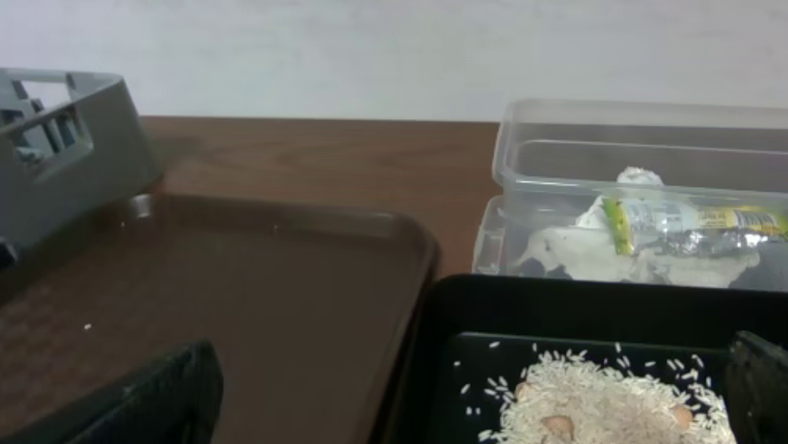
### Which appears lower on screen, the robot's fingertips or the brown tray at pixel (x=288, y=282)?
The robot's fingertips.

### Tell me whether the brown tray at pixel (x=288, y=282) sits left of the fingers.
Yes.

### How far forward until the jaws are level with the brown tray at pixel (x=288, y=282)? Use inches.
Approx. 9.2 in.

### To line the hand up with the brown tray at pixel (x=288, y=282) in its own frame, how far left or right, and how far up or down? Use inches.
Left: 4.9 in and down: 5.5 in.

